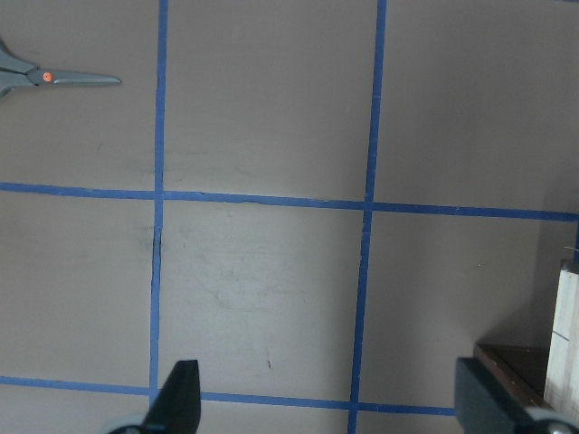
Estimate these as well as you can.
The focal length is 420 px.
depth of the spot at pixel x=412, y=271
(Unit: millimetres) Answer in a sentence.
The depth of the spot at pixel x=412, y=271 is 481 millimetres.
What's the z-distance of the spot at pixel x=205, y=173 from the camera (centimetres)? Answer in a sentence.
The spot at pixel x=205, y=173 appears at a camera distance of 47.8 centimetres.
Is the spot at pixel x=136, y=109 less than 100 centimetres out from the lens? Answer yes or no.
Yes
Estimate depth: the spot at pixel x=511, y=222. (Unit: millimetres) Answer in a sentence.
The z-distance from the camera to the spot at pixel x=511, y=222 is 473 millimetres.
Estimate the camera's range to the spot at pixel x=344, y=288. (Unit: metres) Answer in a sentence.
Relative to the camera, the spot at pixel x=344, y=288 sits at a depth of 0.486 metres.
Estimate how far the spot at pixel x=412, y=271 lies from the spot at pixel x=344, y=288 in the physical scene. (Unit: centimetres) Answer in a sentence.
The 3D distance between the spot at pixel x=344, y=288 and the spot at pixel x=412, y=271 comes to 8.0 centimetres.
